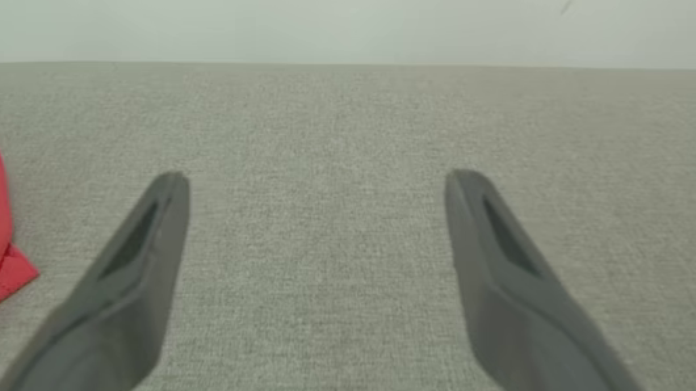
What's the distance to the point at (675, 280) from the camera position? A rough figure will do. 11 inches
Which is the more faraway one, the point at (234, 105) or the point at (86, 15)? the point at (86, 15)
Find which of the point at (1, 50) and the point at (591, 152) lies farther from the camera. the point at (1, 50)
whether the point at (326, 185) is farther from the viewer than the point at (460, 42)
Yes or no? no
